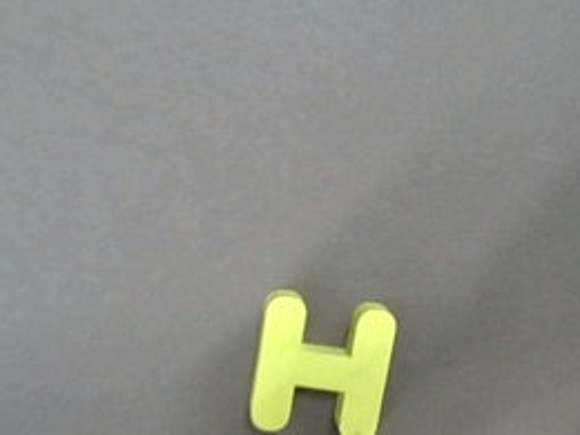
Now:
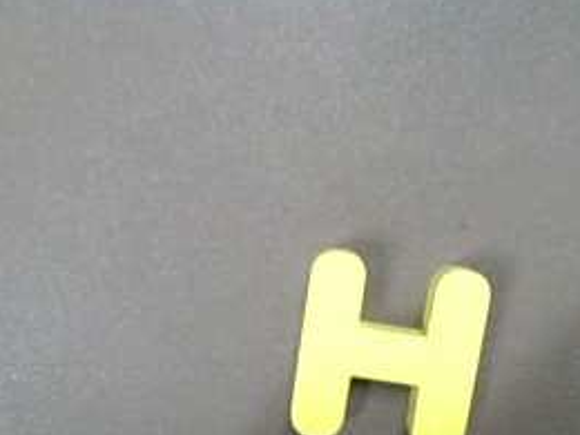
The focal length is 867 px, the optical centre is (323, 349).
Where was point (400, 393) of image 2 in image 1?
[330, 397]
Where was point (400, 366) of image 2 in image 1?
[331, 378]
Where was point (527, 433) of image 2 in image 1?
[422, 422]
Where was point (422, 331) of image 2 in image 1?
[347, 352]
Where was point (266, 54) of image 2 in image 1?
[232, 147]
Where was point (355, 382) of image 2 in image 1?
[298, 389]
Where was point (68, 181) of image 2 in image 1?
[79, 238]
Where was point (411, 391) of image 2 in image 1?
[338, 396]
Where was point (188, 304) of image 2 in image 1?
[172, 330]
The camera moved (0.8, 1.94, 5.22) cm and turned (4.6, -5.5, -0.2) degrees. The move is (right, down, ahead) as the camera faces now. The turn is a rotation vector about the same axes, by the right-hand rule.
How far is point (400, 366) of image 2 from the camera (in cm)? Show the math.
Same point in image 1: (331, 378)
Lens distortion: small
Corrected for the turn = (331, 378) rotated by (-4.6, 5.5, 0.2) degrees = (415, 449)
Disparity in y = 449 - 366 = 83 px
Pixels from centre = 449 - 349 = 100 px
Depth = (focal length * move down - pixels from centre * move ahead) / disparity = (867 * 1.94 - 100 * 5.22) / 83 = (1681.98 - 522) / 83 = 1159.98 / 83 = 14.0 cm
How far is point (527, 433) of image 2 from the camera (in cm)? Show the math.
Same point in image 1: (422, 422)
Lens distortion: small
Corrected for the turn = (422, 422) rotated by (-4.6, 5.5, 0.2) degrees = (509, 495)
Disparity in y = 495 - 433 = 62 px
Pixels from centre = 495 - 349 = 146 px
Depth = (focal length * move down - pixels from centre * move ahead) / disparity = (867 * 1.94 - 146 * 5.22) / 62 = (1681.98 - 762.12) / 62 = 919.86 / 62 = 14.8 cm
